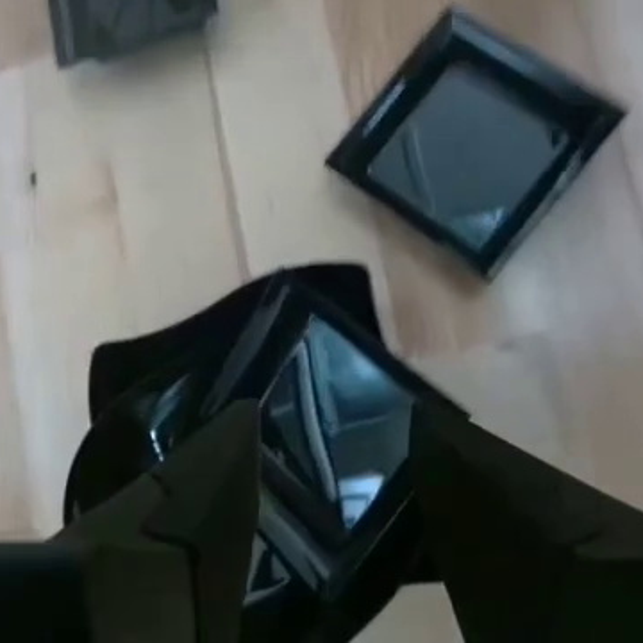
From where the fingers are now, what move reaches the small square plate at [481, 133]? Give all three directions.
My fingers reach the small square plate at [481, 133] once I move 5cm to the right, 5cm up and 9cm forward.
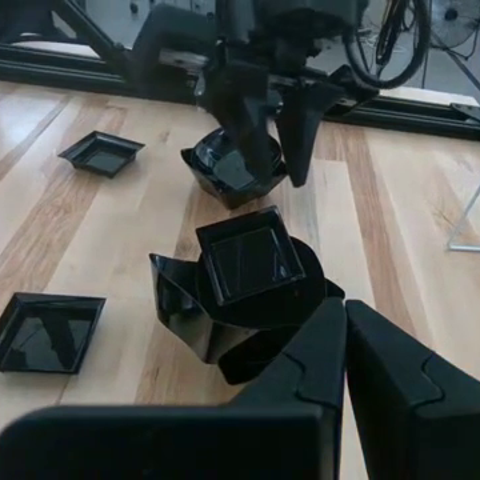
From where the fingers are now, what move reaches the small square plate at [40, 338]? Give all three directions.
My fingers reach the small square plate at [40, 338] once I move 19cm to the left, 11cm down and 15cm forward.
